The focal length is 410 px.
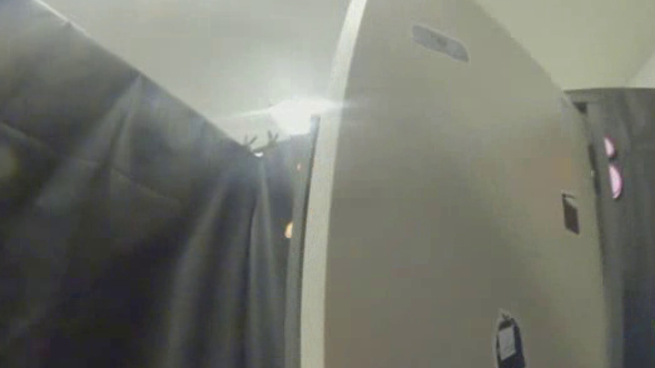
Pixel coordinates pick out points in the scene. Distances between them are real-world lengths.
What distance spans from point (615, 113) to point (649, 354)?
0.701 meters

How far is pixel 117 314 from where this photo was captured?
0.842 metres

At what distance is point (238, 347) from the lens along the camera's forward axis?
1.111 m

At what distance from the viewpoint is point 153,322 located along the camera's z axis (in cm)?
91.7

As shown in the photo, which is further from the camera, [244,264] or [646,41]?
[646,41]

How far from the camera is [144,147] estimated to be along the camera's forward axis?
98.2cm

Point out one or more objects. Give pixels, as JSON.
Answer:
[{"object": "shoe cabinet door", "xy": [451, 250]}]

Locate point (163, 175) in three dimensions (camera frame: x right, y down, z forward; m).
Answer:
(-0.434, -0.055, 1.030)

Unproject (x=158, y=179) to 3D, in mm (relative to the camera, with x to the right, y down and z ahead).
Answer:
(-442, -45, 1014)

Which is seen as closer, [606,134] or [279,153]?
[606,134]

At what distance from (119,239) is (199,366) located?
0.435 m

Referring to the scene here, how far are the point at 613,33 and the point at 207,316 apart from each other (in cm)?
248.3

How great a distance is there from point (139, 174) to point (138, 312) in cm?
37.2

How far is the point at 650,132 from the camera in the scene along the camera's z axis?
2.577 feet

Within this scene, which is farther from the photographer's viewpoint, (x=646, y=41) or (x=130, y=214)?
(x=646, y=41)

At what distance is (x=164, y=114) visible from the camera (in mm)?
1050

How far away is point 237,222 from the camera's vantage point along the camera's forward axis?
4.164 ft

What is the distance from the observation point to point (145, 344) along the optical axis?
2.876 feet
